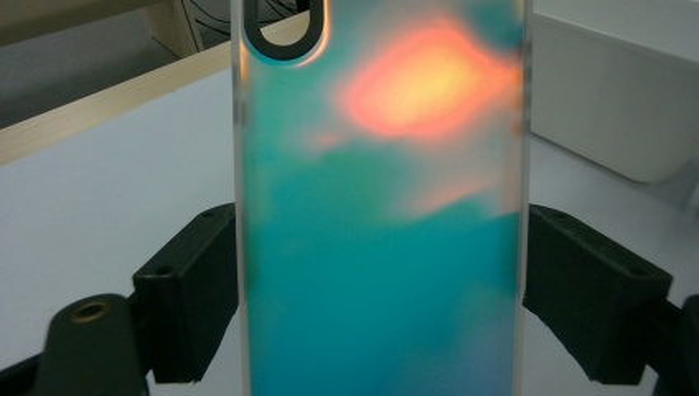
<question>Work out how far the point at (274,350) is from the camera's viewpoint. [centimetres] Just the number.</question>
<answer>7.8</answer>
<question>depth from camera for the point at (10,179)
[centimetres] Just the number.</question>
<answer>27.8</answer>
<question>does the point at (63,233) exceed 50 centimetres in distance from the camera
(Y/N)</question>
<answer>N.</answer>
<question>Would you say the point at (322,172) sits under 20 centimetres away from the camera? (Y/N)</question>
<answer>Y.</answer>
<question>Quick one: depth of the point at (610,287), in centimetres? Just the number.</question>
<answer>6.6</answer>
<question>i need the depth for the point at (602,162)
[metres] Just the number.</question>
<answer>0.273</answer>
